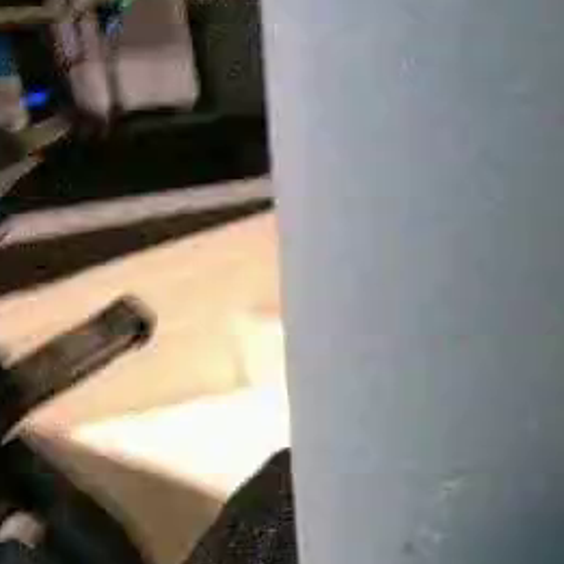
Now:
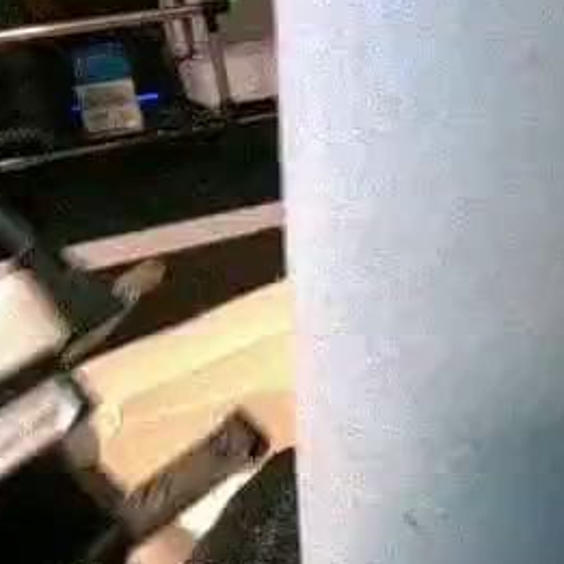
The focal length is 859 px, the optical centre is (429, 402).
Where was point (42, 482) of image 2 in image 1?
out of view
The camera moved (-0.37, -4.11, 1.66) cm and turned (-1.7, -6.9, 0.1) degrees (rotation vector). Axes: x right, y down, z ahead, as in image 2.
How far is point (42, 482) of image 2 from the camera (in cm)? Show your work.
In image 1: out of view, so can't triangulate
Estimated depth ≈ 19.7 cm
